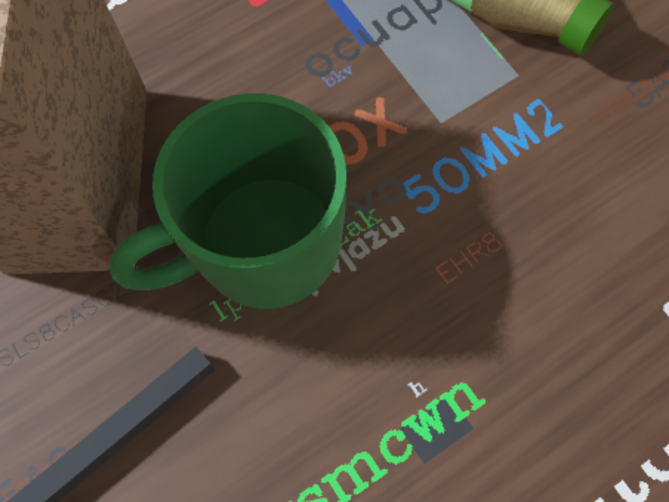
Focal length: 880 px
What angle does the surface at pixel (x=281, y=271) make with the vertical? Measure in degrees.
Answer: approx. 2 degrees
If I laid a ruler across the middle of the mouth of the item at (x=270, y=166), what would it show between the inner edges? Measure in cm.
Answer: approx. 7.0 cm
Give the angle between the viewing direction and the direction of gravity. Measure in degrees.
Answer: approx. 20 degrees
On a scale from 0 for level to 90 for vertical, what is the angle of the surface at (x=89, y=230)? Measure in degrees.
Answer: approx. 90 degrees
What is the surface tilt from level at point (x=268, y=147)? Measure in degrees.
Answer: approx. 86 degrees
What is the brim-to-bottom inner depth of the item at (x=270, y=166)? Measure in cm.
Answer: approx. 6.9 cm
